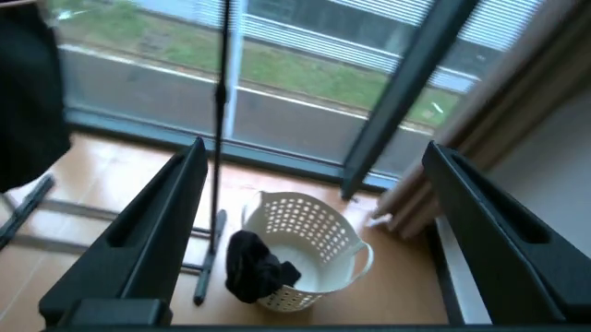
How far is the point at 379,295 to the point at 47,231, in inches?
52.6
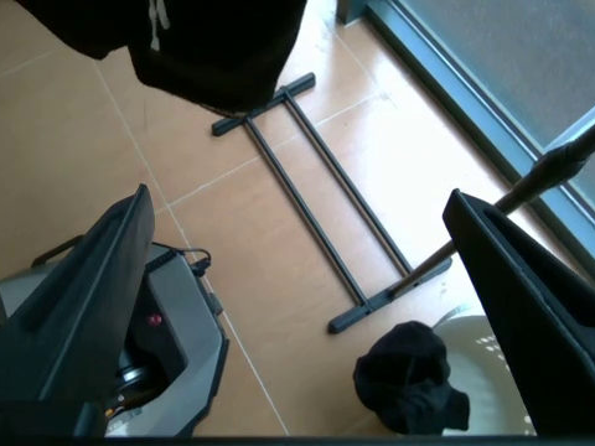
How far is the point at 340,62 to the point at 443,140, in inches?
17.4
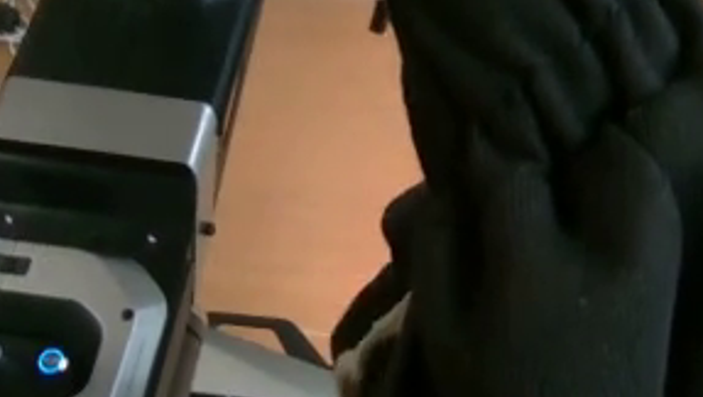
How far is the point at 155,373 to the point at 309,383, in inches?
26.7
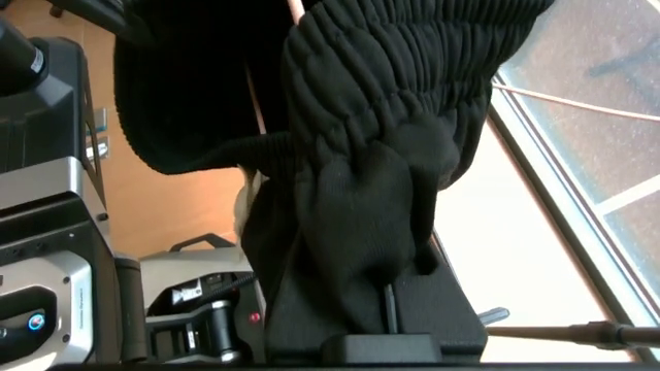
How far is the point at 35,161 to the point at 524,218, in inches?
53.0
